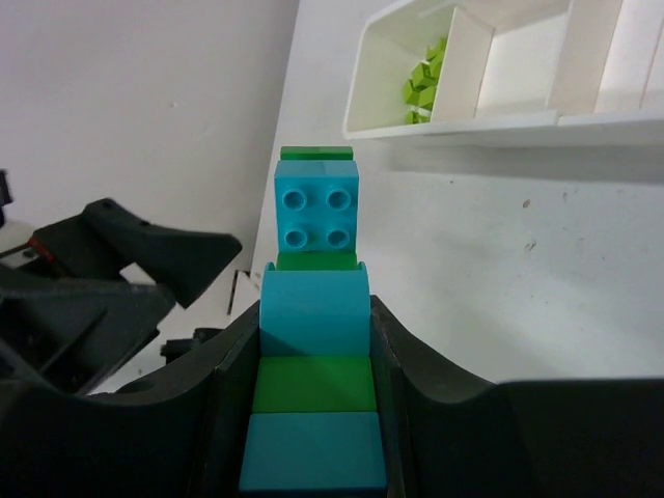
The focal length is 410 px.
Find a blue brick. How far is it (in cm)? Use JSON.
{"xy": [314, 191], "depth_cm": 15.1}
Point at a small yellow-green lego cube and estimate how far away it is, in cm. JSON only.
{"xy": [411, 95], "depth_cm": 33.5}
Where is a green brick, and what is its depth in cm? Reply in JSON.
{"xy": [294, 384], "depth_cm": 11.1}
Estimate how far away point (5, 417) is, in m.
0.032
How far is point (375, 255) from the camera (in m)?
0.394
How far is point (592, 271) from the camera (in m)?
0.210
